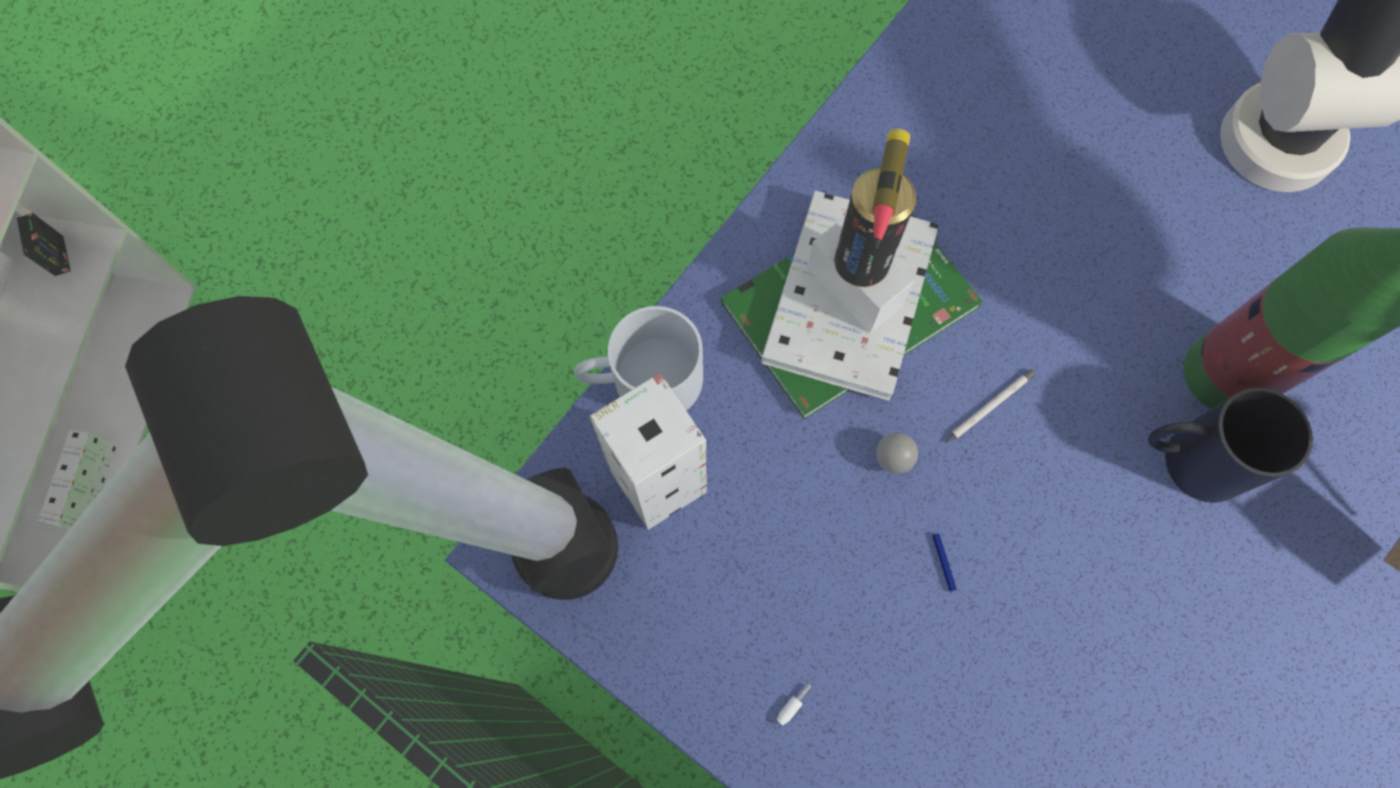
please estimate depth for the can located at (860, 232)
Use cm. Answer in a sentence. Judging by eye, the can located at (860, 232) is 85.7 cm from the camera.
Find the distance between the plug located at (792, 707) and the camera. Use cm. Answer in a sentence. From the viewpoint of this photo, the plug located at (792, 707) is 91.8 cm away.
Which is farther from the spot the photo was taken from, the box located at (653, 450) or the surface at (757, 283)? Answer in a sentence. Seen from the camera, of the box located at (653, 450) and the surface at (757, 283) the further one is the surface at (757, 283).
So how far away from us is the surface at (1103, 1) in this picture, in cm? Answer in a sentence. Along the camera's viewing axis, the surface at (1103, 1) is 116.6 cm out.
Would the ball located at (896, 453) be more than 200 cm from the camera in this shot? No
